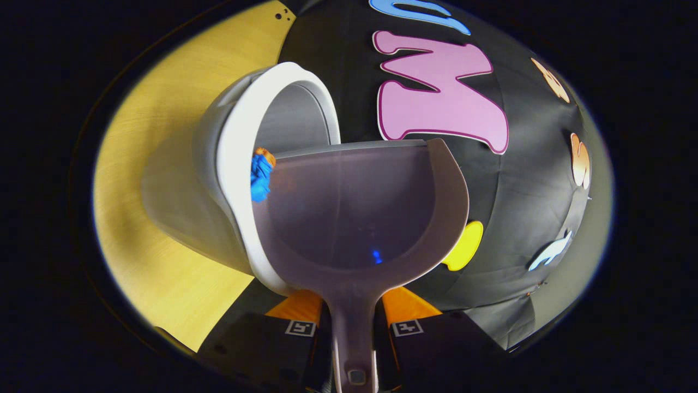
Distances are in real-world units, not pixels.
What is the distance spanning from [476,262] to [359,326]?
671 millimetres

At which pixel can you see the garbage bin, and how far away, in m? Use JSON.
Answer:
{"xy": [234, 163], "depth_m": 0.065}

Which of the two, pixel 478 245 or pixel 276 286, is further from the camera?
pixel 478 245

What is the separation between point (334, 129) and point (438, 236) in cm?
24.1

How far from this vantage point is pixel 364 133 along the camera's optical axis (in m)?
0.393

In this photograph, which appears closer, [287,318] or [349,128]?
[287,318]

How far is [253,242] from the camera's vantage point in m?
0.081

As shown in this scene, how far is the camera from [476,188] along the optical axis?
0.427 metres

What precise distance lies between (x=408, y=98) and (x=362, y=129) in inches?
5.74

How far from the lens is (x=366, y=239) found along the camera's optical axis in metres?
0.156

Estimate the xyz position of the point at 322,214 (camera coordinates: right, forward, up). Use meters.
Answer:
(-0.027, 0.166, -0.015)

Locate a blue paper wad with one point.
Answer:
(261, 179)

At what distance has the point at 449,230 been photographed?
0.126 meters

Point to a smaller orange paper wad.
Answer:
(265,153)

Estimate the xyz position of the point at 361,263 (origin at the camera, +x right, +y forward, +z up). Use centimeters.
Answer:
(1.0, 15.0, -6.5)

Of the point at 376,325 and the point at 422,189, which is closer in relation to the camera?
the point at 376,325

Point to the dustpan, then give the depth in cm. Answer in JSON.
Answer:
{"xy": [360, 218], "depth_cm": 16.2}

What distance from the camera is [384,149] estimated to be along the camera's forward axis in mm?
172

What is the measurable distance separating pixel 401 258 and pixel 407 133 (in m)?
0.346

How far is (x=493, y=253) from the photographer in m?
0.478

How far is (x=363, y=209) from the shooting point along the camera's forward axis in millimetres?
163
